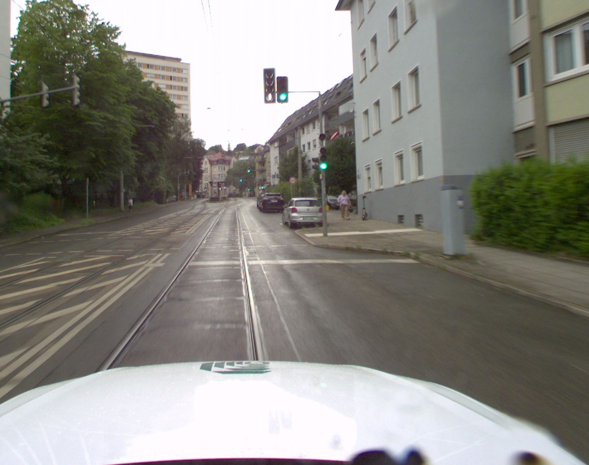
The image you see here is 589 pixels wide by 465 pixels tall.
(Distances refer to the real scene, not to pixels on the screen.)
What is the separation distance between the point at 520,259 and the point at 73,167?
29.4 m

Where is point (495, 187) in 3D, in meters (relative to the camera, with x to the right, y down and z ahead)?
(5.11, -1.22, 12.07)

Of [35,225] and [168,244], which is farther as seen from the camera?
[35,225]

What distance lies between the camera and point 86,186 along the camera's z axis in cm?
3239

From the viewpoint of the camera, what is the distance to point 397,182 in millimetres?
19996

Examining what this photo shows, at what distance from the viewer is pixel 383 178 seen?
21.4 m

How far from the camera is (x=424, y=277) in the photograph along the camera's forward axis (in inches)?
354

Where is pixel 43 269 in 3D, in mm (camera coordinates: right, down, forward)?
(-6405, 939, 10003)

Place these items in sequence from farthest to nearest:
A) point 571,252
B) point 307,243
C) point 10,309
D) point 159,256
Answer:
point 307,243 → point 159,256 → point 571,252 → point 10,309

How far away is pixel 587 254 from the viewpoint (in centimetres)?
976

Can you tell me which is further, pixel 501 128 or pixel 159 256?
pixel 501 128

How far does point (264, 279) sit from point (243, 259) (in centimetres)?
291

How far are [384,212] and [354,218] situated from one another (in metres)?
4.08

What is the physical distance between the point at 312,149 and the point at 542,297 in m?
58.5

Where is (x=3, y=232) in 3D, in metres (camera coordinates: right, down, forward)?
(-15.49, 0.08, 20.45)

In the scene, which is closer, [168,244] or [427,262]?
[427,262]

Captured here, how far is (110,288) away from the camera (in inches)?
303

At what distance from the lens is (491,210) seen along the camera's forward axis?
40.3 ft

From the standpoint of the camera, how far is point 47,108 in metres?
15.1

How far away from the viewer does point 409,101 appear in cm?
1814

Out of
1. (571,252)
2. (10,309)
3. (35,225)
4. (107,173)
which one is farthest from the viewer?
(107,173)

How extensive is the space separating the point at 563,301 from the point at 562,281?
53.5 inches

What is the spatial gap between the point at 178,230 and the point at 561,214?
15.7 metres
